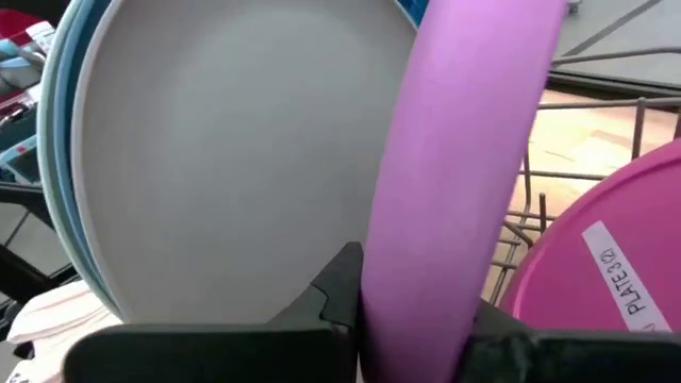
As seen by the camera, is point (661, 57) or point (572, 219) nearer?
point (572, 219)

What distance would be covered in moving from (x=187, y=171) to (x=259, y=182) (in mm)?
33

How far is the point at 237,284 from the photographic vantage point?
15.9cm

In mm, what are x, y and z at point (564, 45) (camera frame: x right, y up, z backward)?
(1409, 931, -2140)

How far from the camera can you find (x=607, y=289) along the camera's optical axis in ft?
0.465

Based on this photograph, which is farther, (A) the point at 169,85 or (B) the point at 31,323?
(B) the point at 31,323

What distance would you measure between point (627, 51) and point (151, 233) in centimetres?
249.3

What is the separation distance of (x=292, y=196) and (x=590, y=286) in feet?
0.467

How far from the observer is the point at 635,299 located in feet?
0.435

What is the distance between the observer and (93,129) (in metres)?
0.124

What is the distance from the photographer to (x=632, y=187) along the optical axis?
162 millimetres

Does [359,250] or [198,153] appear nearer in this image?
[359,250]

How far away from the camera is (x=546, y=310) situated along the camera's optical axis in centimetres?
15.0

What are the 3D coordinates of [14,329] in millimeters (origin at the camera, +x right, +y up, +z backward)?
(-377, -157, -392)

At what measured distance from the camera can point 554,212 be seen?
30.4 cm

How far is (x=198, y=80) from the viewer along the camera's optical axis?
0.491 feet

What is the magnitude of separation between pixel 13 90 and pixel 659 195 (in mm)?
2608

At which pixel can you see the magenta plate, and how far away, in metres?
(607, 265), 0.148 metres
